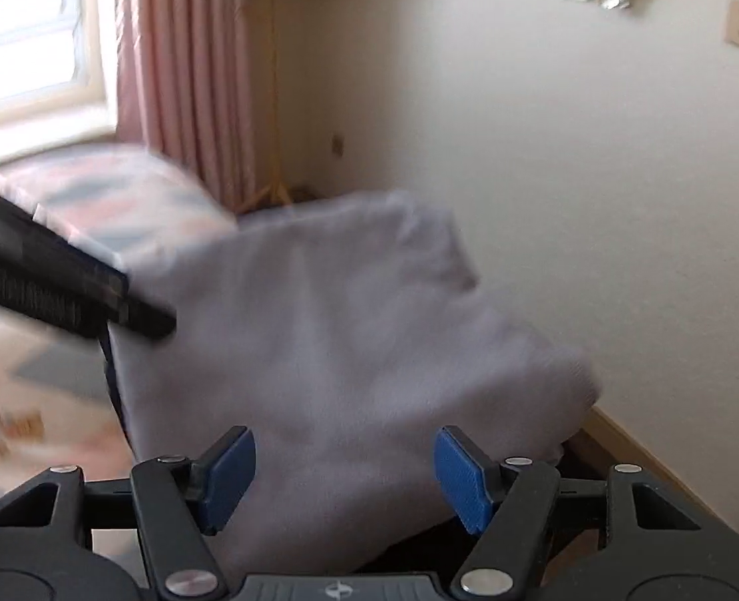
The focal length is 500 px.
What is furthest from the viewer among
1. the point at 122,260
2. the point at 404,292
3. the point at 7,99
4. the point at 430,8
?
the point at 7,99

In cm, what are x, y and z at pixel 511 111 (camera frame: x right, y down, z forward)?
(35.5, -46.9, 114.3)

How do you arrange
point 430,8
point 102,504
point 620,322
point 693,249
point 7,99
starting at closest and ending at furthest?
point 102,504
point 693,249
point 620,322
point 430,8
point 7,99

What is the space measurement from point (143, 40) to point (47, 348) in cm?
141.7

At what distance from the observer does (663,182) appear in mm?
862

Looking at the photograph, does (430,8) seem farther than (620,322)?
Yes

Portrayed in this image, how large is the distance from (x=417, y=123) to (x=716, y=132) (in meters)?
0.91

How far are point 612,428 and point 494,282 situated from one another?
52.2cm

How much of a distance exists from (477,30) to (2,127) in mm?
2152

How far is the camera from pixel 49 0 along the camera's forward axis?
173.6 centimetres

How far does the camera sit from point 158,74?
1.49 metres

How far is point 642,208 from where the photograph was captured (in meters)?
0.92

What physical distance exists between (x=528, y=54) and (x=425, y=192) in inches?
23.30

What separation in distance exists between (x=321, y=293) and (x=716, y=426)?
1032 mm

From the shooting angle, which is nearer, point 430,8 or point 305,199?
point 430,8

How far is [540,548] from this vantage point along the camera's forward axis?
2.54 inches

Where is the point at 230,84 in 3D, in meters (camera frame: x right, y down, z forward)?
(-0.498, -0.800, 1.664)

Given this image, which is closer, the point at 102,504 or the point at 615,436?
the point at 102,504

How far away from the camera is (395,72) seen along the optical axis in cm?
145.4

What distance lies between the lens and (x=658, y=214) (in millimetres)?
892

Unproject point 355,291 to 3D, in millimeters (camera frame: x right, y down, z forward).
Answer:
(-7, -4, 239)

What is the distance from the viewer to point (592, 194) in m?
1.03

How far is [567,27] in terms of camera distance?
91.9 cm
